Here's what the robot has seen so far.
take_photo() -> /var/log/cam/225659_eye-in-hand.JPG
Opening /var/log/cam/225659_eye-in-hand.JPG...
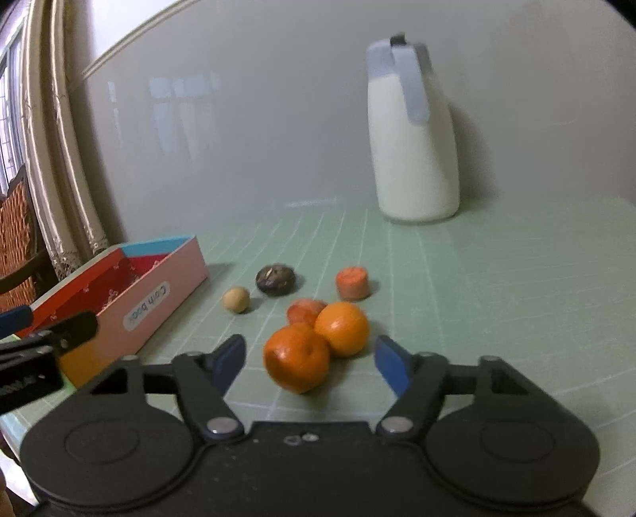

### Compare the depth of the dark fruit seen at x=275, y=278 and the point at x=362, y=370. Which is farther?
The dark fruit seen at x=275, y=278.

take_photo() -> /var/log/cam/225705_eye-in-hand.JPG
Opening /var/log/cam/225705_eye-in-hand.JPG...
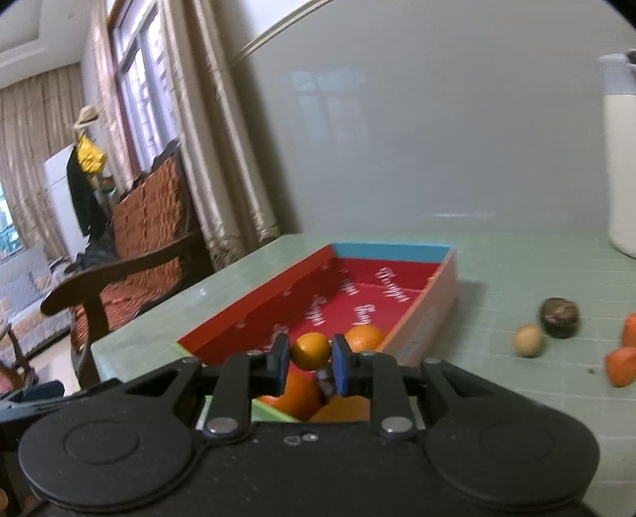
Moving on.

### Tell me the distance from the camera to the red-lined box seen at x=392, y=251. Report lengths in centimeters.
~33.4 cm.

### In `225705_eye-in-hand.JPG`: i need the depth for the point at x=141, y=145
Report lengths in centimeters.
~170.8 cm.

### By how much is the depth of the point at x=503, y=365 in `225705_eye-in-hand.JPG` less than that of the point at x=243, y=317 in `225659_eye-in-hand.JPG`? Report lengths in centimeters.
9.0 cm.

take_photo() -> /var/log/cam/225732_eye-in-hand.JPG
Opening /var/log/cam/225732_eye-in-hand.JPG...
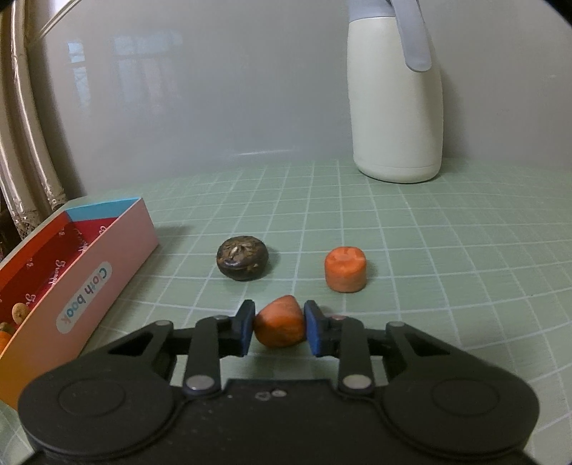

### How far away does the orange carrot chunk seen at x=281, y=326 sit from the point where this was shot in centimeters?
~12.7 cm.

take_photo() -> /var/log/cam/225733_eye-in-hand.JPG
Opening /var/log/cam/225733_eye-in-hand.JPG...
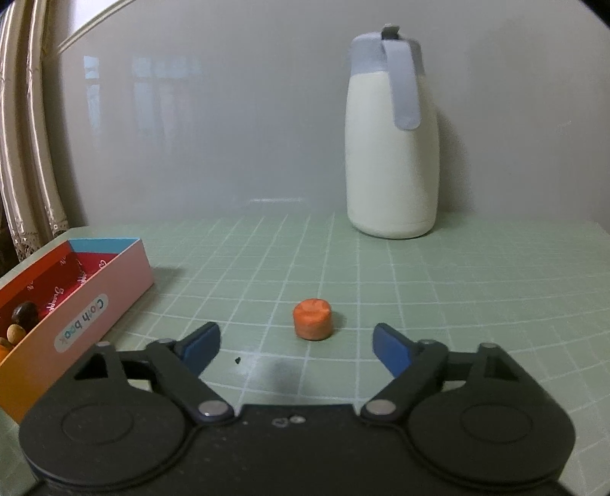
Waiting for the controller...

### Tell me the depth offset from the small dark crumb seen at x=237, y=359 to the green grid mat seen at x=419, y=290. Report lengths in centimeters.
~5.3 cm.

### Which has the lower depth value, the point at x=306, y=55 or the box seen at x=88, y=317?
The box seen at x=88, y=317.

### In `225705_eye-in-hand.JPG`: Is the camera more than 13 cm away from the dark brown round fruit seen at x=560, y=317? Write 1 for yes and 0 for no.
1

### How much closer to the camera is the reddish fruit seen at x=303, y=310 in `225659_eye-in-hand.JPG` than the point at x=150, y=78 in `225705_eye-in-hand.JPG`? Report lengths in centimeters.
104.0 cm.

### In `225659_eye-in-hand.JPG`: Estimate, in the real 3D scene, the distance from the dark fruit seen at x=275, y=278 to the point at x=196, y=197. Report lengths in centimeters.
~44.1 cm.

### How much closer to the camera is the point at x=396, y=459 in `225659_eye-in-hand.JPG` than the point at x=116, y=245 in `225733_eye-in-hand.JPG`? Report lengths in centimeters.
25.2 cm.

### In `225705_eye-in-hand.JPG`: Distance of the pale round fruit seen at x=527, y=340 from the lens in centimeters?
~17.7 cm.

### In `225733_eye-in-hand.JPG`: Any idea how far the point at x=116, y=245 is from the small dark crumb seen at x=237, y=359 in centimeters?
~22.3 cm.

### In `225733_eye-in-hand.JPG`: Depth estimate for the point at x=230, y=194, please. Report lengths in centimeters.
~51.6 cm.

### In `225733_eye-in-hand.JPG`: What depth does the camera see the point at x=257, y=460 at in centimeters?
~4.2 cm.

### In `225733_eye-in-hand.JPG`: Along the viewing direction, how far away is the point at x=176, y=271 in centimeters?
~33.2 cm.

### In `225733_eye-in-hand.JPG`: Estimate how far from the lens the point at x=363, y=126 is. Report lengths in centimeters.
~30.4 cm.

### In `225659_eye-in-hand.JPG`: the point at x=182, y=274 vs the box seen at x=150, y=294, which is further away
The point at x=182, y=274.

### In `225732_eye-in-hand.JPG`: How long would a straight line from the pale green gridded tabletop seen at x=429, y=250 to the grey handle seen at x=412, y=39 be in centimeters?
~20.2 cm.

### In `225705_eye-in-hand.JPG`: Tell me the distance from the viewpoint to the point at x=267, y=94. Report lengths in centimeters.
~67.4 cm.

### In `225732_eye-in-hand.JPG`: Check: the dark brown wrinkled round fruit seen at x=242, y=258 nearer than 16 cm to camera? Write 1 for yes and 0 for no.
0

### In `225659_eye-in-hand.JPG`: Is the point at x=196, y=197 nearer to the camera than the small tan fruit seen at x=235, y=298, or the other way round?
The small tan fruit seen at x=235, y=298.

